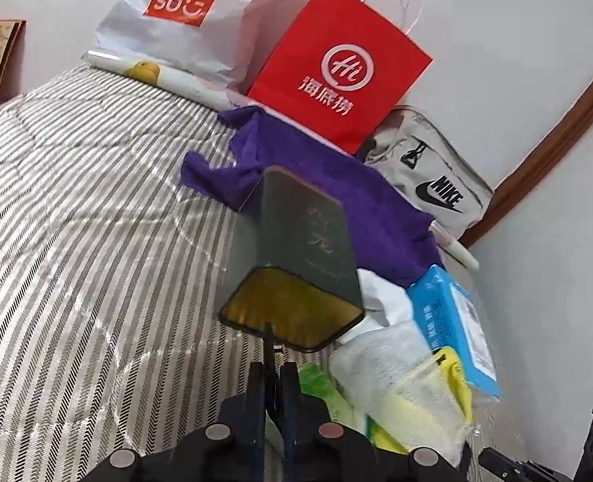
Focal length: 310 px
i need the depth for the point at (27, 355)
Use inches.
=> 4.0 inches
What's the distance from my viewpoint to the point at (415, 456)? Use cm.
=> 5.5 centimeters
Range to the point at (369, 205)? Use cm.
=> 48.3 centimeters
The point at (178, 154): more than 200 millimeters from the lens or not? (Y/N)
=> Y
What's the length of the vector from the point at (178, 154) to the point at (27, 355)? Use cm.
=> 24.2 centimeters
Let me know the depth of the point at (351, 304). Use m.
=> 0.179 meters
